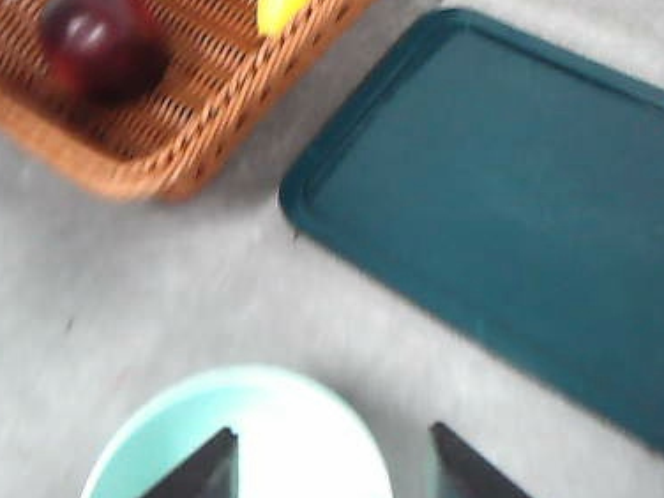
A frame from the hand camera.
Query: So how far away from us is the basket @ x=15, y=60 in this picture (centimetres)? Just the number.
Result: 46
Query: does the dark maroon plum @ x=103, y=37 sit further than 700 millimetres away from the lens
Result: no
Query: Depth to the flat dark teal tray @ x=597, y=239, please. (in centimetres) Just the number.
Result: 37
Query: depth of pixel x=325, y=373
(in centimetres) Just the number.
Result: 37
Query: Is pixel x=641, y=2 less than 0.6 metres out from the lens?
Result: yes
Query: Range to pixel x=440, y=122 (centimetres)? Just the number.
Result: 42
